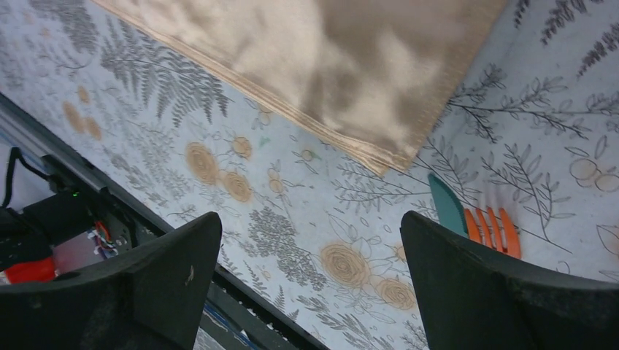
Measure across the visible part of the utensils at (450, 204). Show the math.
Real size ≈ 1.3 cm
Endpoints: (435, 209), (460, 202)
Size in pixels = √((460 − 435)² + (209 − 202)²) = 26 px
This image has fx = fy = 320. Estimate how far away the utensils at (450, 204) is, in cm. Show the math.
Depth = focal length × real size ÷ size in pixels = 320 × 1.3 ÷ 26 = 16.0 cm
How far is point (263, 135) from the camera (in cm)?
22.1
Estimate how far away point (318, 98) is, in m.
0.18
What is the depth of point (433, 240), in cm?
10.8
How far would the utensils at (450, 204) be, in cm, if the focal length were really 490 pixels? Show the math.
Depth = focal length × real size ÷ size in pixels = 490 × 1.3 ÷ 26 = 24.5 cm
